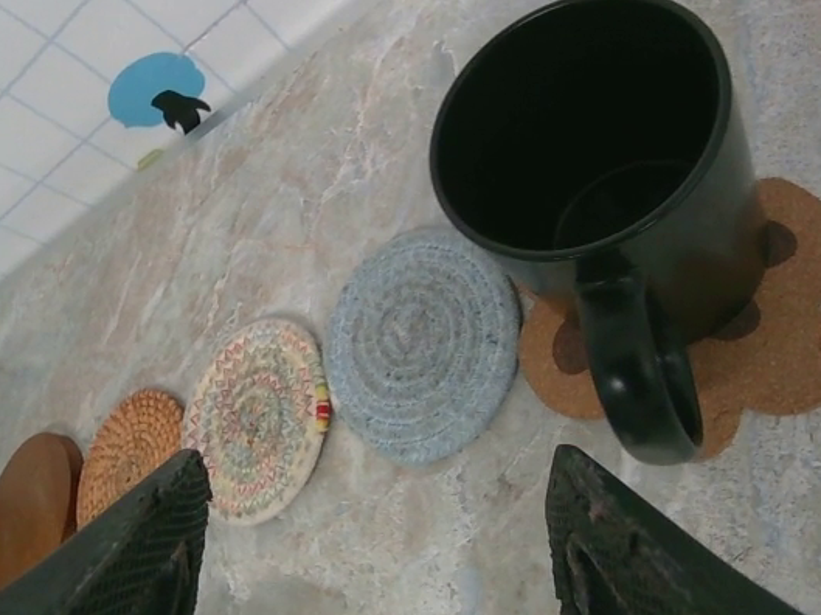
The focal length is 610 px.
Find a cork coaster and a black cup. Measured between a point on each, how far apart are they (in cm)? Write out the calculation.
Cork coaster: at (135, 440), depth ~ 37.7 cm
Black cup: at (592, 160), depth ~ 23.4 cm
Offset in the image plane ~ 27.5 cm
Depth offset = 37.7 - 23.4 = 14.3 cm
Total distance = sqrt(offset in the image plane**2 + depth offset**2) = sqrt(27.5**2 + 14.3**2) = 31.0 cm
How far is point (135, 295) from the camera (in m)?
0.448
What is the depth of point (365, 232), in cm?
33.2
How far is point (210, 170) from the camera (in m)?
0.448
